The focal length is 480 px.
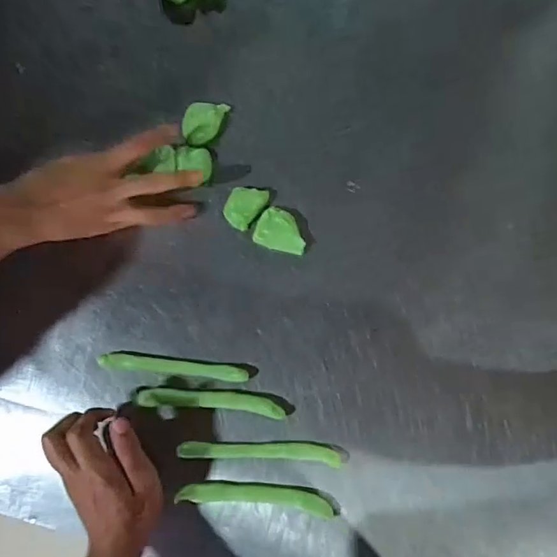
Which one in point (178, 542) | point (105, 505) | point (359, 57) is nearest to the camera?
point (105, 505)

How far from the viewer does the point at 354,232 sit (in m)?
0.505

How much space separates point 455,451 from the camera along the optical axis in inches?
18.70

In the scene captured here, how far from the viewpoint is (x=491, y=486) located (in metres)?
0.471

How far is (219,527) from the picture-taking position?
468 mm

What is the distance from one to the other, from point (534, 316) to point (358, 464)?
9.21 inches

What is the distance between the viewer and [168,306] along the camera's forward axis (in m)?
0.501

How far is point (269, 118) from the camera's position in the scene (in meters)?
0.531

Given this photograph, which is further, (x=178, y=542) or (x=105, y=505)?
(x=178, y=542)

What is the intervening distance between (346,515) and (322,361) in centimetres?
14.9

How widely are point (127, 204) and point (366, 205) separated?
246mm

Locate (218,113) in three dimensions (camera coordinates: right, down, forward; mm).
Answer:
(-66, -182, 526)

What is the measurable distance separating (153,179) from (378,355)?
29.2cm

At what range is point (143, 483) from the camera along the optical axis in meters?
0.415

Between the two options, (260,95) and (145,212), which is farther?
(260,95)

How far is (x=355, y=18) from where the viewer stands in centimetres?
53.1

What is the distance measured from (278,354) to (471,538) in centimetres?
25.9

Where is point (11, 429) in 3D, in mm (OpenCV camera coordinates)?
(-272, 153, 485)

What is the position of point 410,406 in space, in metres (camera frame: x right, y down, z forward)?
(0.132, 0.129, 0.480)

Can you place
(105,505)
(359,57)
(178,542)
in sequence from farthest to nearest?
(359,57)
(178,542)
(105,505)

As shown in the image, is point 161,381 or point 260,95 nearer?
point 161,381

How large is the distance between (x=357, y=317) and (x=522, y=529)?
25.7cm

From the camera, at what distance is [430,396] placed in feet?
1.574
